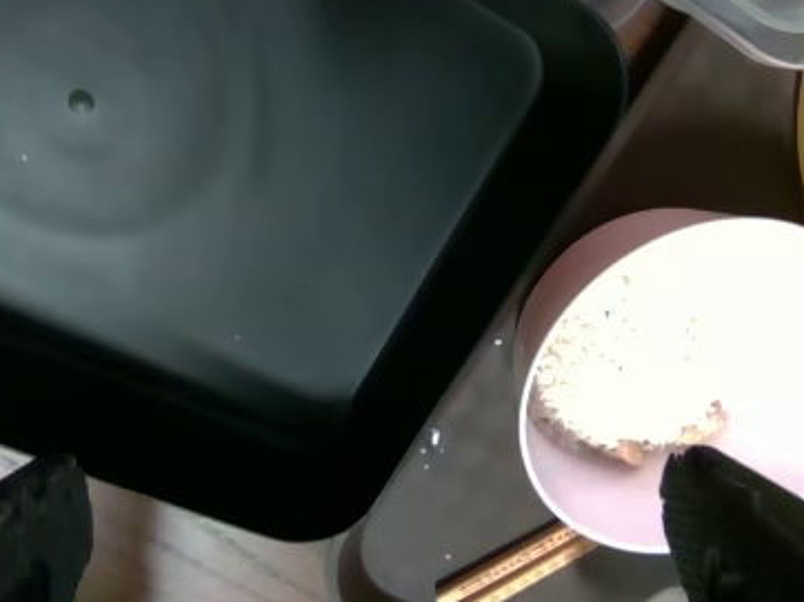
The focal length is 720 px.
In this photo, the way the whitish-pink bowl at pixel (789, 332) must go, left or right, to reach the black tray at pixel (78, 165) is left.
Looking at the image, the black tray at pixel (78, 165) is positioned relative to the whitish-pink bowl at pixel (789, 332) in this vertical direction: up.
